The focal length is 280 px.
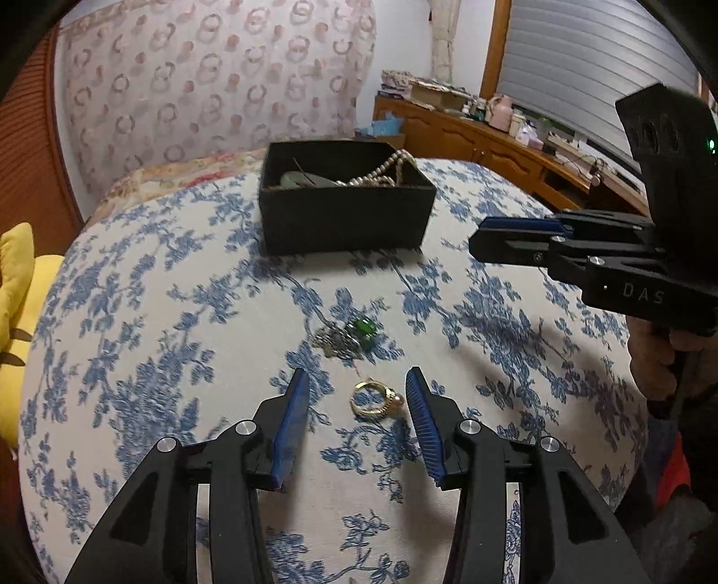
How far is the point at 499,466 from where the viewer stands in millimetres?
58

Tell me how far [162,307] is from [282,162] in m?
0.185

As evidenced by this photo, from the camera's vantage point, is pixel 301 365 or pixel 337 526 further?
pixel 301 365

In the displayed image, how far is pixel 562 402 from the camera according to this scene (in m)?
0.140

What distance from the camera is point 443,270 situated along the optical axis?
21.3 cm

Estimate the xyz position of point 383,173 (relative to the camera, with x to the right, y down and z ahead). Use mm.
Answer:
(25, -131, 251)

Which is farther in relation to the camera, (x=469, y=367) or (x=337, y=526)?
(x=469, y=367)

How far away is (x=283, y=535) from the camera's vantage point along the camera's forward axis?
0.281 feet

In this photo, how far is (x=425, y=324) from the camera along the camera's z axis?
0.174 m

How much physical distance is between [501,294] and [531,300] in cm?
3.2

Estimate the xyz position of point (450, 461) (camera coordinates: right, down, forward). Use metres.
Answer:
(0.026, 0.045, 0.067)

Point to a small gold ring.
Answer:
(376, 399)

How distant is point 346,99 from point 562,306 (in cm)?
222.0

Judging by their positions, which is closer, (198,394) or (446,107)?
(198,394)

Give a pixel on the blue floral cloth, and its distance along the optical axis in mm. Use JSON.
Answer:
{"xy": [180, 315], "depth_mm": 157}

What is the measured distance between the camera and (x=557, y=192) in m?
0.964

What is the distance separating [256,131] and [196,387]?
2.108 metres

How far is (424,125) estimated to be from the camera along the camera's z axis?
1526 millimetres

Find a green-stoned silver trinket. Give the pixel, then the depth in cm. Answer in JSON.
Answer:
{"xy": [348, 336], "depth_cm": 15.8}

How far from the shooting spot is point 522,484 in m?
0.063
